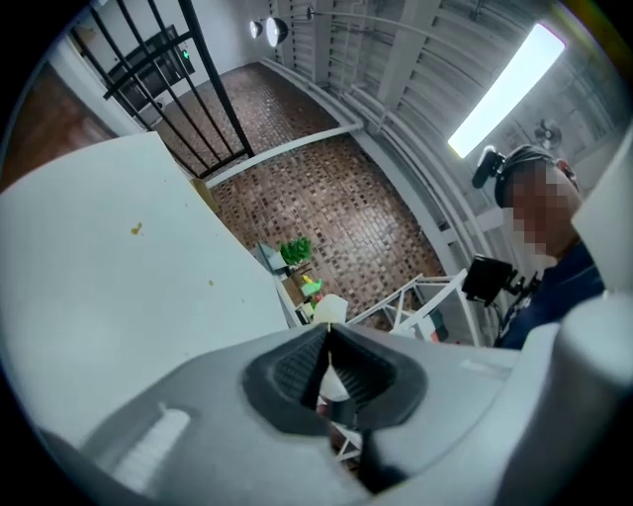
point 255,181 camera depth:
1.59 m
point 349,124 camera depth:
1.82 m
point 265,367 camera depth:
0.07 m
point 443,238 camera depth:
1.55 m
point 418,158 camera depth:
1.49 m
